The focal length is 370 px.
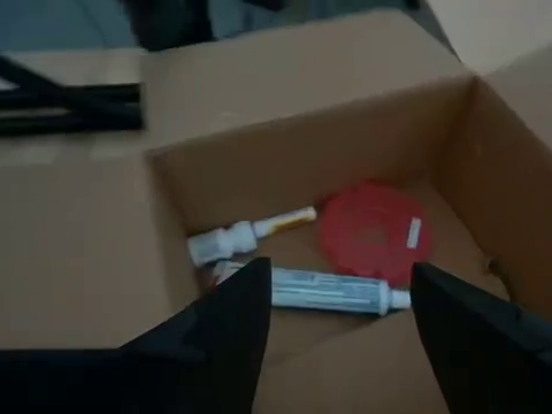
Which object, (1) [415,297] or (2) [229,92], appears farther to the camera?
(2) [229,92]

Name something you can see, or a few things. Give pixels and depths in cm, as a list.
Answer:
- white tube (328, 286): 36.3 cm
- small white bottle (245, 239): 41.0 cm
- red round disc (370, 234): 40.0 cm

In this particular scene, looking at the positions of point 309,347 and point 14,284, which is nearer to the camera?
point 14,284

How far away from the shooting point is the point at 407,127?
37.6 centimetres

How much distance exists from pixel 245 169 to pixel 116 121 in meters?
0.27

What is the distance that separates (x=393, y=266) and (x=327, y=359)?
11.4 cm

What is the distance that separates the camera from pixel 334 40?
15.18 inches

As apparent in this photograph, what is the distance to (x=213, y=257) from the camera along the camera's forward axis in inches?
15.80

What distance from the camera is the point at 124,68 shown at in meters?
0.61

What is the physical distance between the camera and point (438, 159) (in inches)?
17.25

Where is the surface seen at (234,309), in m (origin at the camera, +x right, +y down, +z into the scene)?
(-0.008, 0.020, 0.073)

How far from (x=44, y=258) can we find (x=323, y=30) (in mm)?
332

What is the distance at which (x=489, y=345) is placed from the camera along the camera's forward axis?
2.53 inches

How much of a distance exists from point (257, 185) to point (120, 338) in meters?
0.20

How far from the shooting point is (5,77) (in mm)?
463

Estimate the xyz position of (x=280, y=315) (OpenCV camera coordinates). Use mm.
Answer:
(5, 109, 376)

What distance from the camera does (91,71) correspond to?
61.0cm
